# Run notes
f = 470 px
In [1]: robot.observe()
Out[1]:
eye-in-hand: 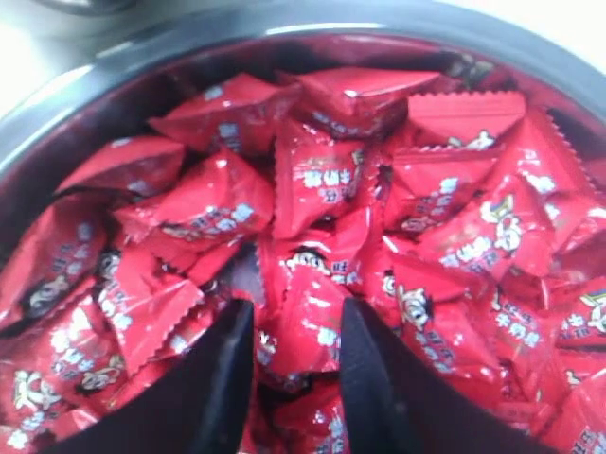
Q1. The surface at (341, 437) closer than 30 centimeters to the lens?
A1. Yes.

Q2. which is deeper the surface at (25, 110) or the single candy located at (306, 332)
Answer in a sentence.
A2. Of the surface at (25, 110) and the single candy located at (306, 332), the one with the larger depth is the single candy located at (306, 332).

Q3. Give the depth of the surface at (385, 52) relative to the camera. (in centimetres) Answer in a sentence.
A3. The estimated depth of the surface at (385, 52) from the camera is 11.0 centimeters.

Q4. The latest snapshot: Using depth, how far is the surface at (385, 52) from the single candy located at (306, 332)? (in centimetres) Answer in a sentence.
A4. The surface at (385, 52) and the single candy located at (306, 332) are 7.4 centimeters apart.

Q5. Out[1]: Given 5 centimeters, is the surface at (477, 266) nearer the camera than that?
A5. No.

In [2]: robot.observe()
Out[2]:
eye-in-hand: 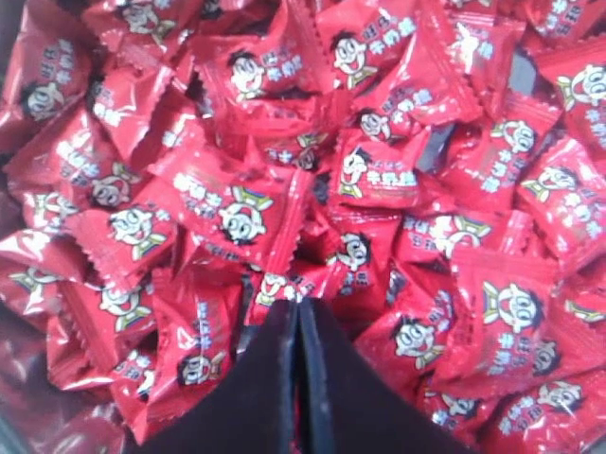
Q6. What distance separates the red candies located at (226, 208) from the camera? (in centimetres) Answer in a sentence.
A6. Seen from the camera, the red candies located at (226, 208) lies at a depth of 12.4 centimeters.

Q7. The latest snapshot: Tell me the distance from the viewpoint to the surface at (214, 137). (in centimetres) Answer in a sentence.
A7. The depth of the surface at (214, 137) is 14.3 centimeters.

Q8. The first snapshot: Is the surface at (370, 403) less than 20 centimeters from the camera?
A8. Yes.

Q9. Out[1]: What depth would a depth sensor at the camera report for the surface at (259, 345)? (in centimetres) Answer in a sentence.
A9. The camera sees the surface at (259, 345) at a depth of 13.1 centimeters.

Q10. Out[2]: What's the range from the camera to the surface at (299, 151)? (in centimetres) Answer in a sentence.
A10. The surface at (299, 151) is at a depth of 13.8 centimeters.

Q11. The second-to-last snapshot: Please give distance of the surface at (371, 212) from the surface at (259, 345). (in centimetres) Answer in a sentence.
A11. A straight line from the surface at (371, 212) to the surface at (259, 345) would be 5.0 centimeters long.

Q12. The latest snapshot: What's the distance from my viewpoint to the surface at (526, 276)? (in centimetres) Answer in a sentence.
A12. The camera is separated from the surface at (526, 276) by 12.8 centimeters.

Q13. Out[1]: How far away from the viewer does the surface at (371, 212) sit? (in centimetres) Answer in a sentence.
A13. From where the picture was taken, the surface at (371, 212) is about 13.5 centimeters away.

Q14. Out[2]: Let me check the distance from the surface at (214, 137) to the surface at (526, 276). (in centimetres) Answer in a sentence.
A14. A straight line from the surface at (214, 137) to the surface at (526, 276) would be 9.8 centimeters long.

